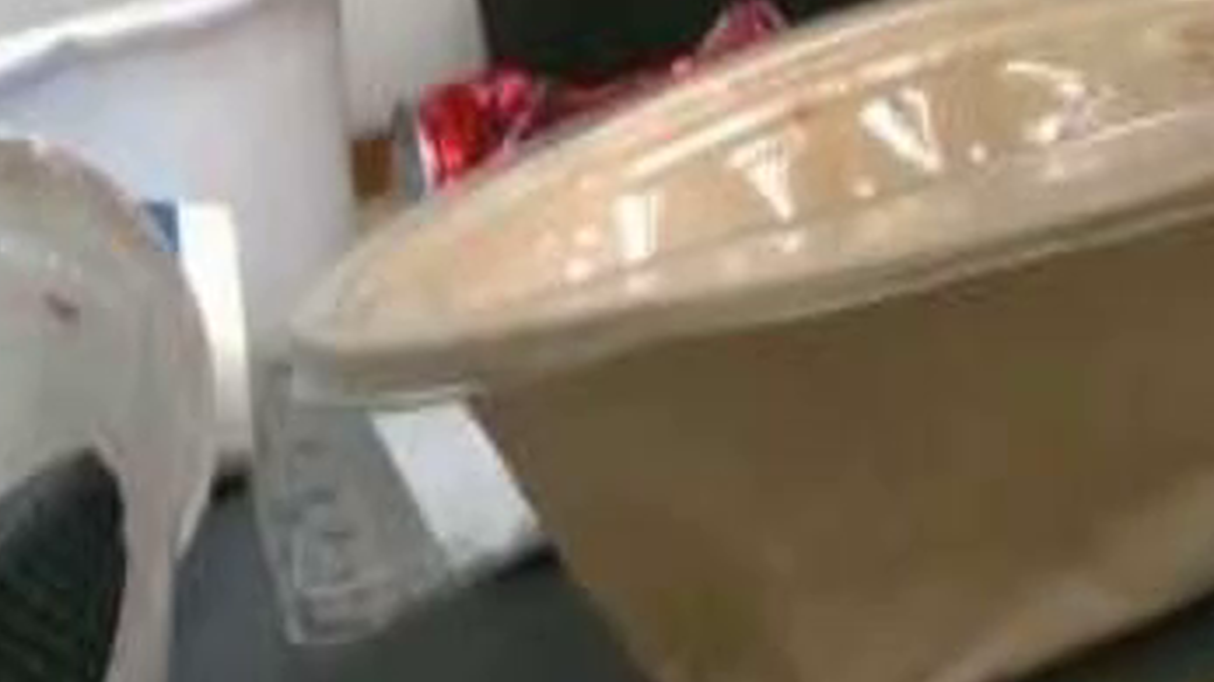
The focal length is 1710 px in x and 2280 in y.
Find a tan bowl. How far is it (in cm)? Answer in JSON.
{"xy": [970, 327], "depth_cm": 21.5}
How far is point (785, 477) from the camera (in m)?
0.223
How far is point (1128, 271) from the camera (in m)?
0.218
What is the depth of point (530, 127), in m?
0.543
